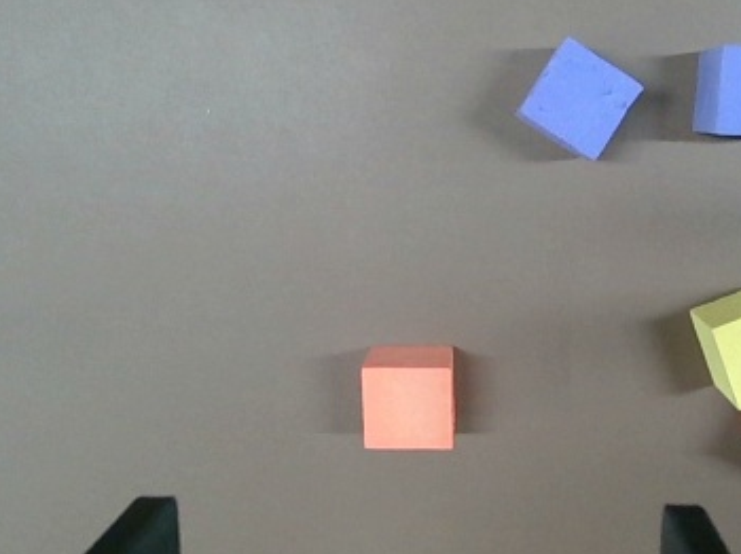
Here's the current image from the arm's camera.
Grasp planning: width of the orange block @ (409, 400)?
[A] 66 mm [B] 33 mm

A

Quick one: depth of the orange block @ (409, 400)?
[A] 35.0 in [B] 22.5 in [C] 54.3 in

B

